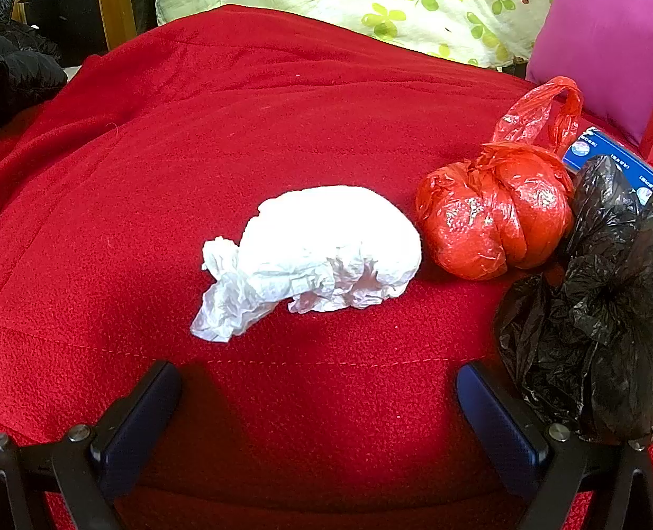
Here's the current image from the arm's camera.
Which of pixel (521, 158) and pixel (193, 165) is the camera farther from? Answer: pixel (193, 165)
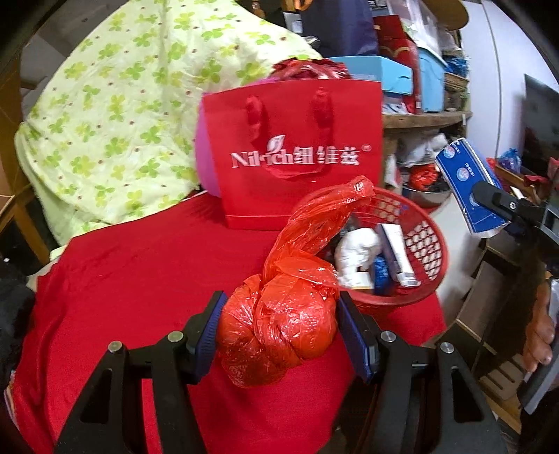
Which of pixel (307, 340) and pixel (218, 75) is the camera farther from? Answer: pixel (218, 75)
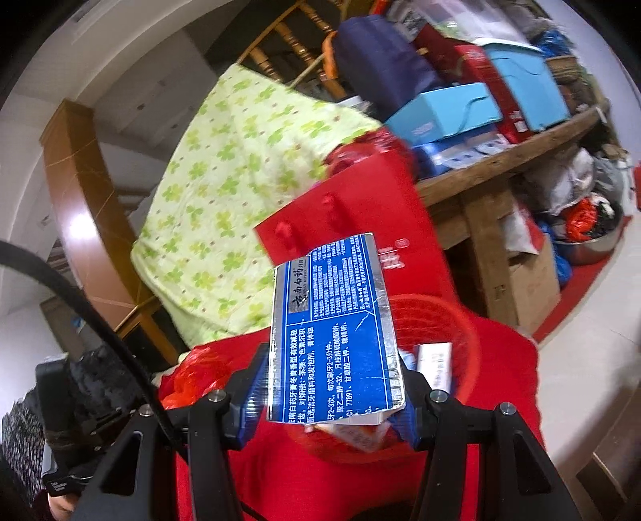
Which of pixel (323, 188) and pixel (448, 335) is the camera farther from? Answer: pixel (323, 188)
